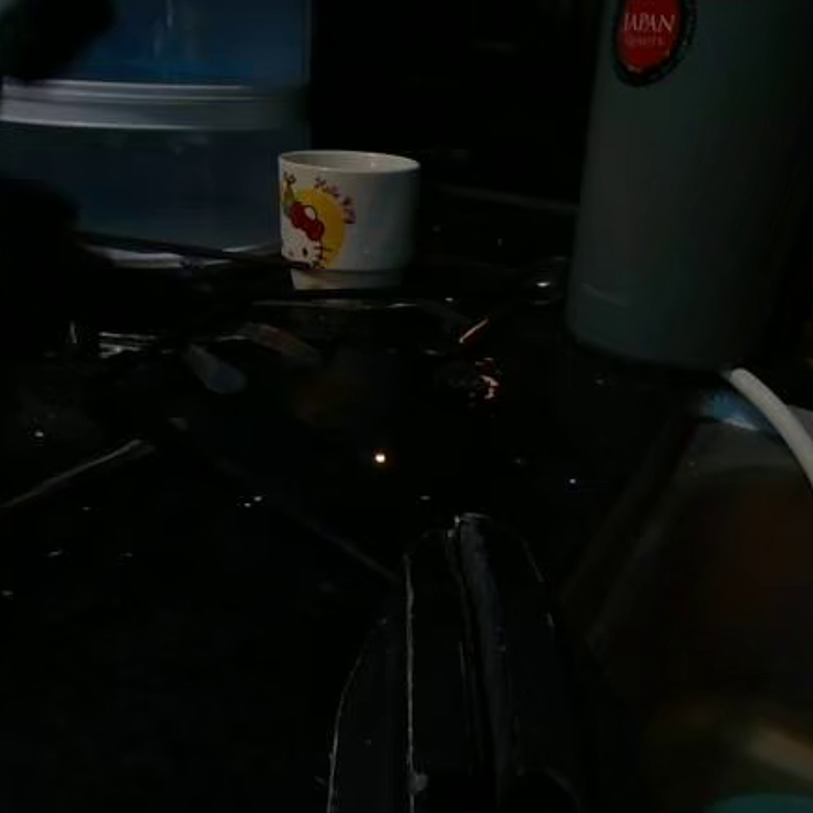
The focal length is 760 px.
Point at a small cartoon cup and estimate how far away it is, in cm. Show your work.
Position in the image: (349, 204)
Edges: (280, 220), (413, 220)
Size in pixels = 413 - 280 = 133 px
True size ≈ 8.1 cm
Distance from the camera = focal length * true size / size in pixels = 760 * 8.1 / 133 = 46.3 cm
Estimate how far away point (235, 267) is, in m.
0.50
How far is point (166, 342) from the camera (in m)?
0.40
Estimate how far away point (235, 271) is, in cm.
49.6
